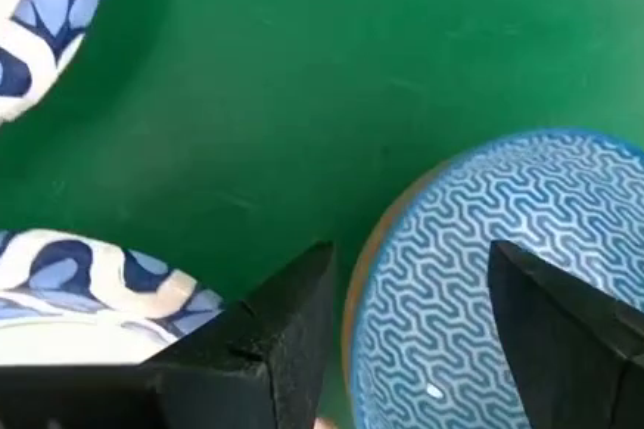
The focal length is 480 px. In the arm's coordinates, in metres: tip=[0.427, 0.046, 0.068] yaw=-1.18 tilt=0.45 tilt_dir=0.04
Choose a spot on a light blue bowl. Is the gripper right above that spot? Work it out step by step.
Light blue bowl: at (484, 328)
Going straight down, the gripper lands at: (409, 264)
Offset right in the image ≈ 0.022 m
Offset up in the image ≈ -0.019 m
Image right, in the arm's axes = (cos(yaw), sin(yaw)) = (cos(-1.18), sin(-1.18)) = (0.381, -0.925)
Image up, in the arm's axes = (-sin(yaw), cos(yaw)) = (0.925, 0.381)
Move = offset right × image right + offset up × image up = 0.022 × (0.381, -0.925) + (-0.019) × (0.925, 0.381) = (-0.009, -0.028) m
Target = tip + move = (0.427, 0.046) + (-0.009, -0.028) = (0.418, 0.018) m
Distance to move = √((-0.009)² + (-0.028)²) = 0.029 m
Lined up (within 0.02 m)? 0.029 ≥ 0.02, so no
